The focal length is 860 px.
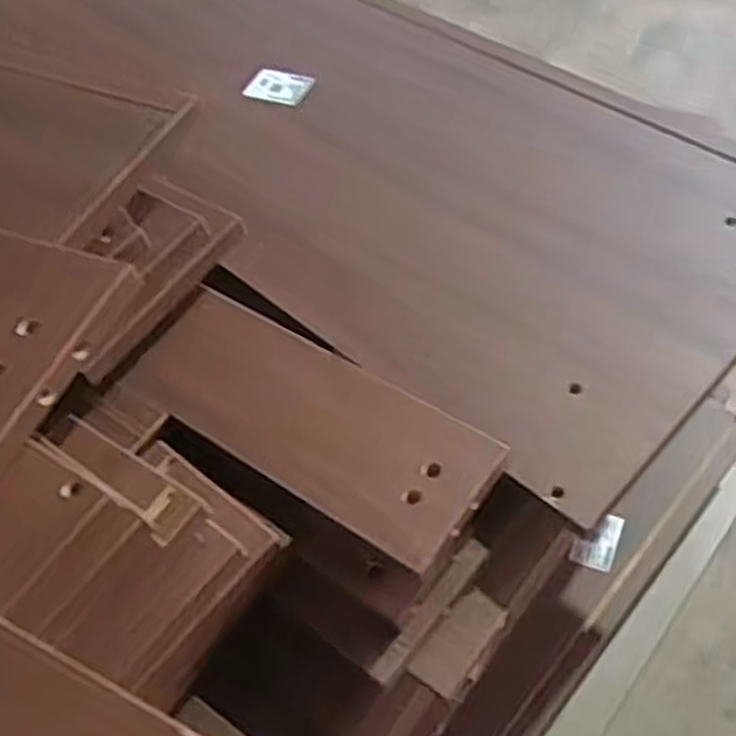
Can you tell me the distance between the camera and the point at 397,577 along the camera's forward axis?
0.55 m

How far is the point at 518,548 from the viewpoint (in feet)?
1.84

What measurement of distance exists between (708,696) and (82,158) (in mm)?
1066

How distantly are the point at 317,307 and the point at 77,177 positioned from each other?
7.55 inches

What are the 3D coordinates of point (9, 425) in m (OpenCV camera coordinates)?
(-0.191, 0.031, 0.474)

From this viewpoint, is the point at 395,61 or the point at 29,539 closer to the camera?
the point at 29,539

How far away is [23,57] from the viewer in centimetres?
93.0

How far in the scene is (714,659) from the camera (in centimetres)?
120.8

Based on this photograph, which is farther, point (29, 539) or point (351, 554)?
point (351, 554)

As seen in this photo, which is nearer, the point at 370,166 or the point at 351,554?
the point at 351,554

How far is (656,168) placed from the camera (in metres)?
0.69

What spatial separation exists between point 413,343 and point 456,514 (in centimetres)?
14.3

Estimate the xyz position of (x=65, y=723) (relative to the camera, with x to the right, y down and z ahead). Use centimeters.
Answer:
(-12.7, 15.1, 37.3)

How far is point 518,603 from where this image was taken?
22.17 inches

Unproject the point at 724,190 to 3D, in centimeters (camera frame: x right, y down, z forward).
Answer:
(27.8, -13.8, 66.0)

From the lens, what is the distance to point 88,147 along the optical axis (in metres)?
0.62

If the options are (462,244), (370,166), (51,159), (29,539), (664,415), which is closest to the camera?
(29,539)

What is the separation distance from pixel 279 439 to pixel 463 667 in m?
0.19

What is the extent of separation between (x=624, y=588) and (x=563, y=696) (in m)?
0.12

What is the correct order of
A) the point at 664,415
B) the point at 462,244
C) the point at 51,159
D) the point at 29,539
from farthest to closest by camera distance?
the point at 462,244
the point at 51,159
the point at 664,415
the point at 29,539

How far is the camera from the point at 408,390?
590 millimetres

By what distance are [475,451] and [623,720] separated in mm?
776

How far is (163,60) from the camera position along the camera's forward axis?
0.90 metres
